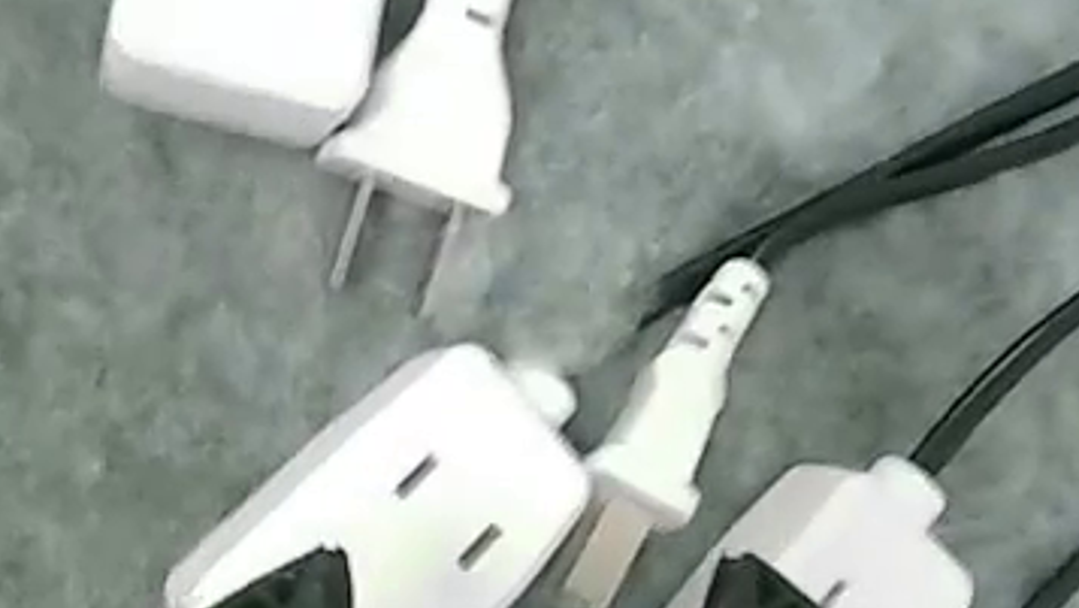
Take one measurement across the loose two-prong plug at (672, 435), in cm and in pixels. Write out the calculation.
True size ~ 1.2 cm
Opposite edges: (617, 417), (706, 446)
Size in pixels = sqrt((706 - 617)**2 + (446 - 417)**2) = 94 px
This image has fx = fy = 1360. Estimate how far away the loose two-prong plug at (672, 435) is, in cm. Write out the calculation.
Depth = focal length * true size / size in pixels = 1360 * 1.2 / 94 = 17.4 cm
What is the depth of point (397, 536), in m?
0.16
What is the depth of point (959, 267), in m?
0.20
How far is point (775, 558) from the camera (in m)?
0.18
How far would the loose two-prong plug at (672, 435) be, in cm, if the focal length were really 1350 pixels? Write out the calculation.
Depth = focal length * true size / size in pixels = 1350 * 1.2 / 94 = 17.2 cm
